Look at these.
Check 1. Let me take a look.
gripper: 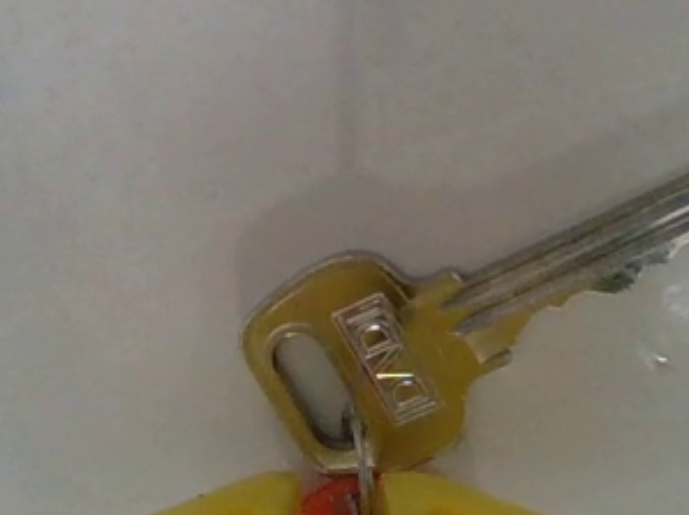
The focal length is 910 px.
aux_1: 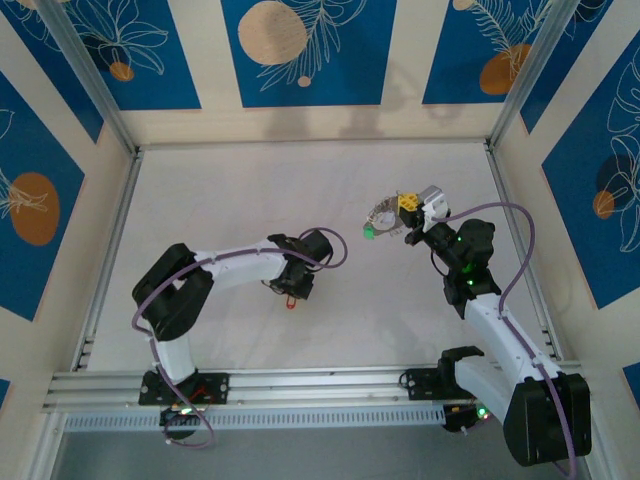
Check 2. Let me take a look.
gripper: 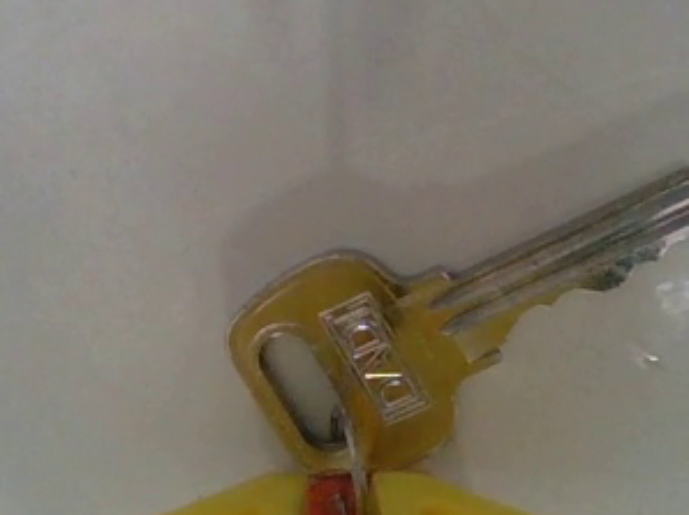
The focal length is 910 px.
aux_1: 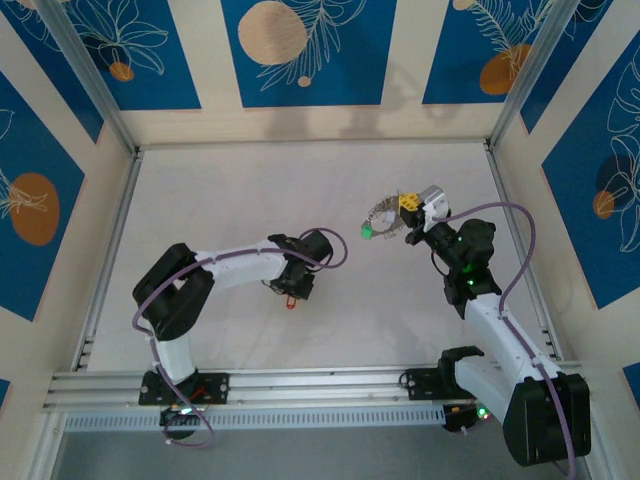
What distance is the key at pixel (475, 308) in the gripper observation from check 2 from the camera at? 9.5 centimetres
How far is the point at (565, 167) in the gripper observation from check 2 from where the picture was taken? 9.0 centimetres
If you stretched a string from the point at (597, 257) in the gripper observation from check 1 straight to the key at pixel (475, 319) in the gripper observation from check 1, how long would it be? 1.4 centimetres
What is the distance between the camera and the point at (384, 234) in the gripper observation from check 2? 9.5 centimetres
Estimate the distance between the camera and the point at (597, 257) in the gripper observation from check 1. 9.4 centimetres
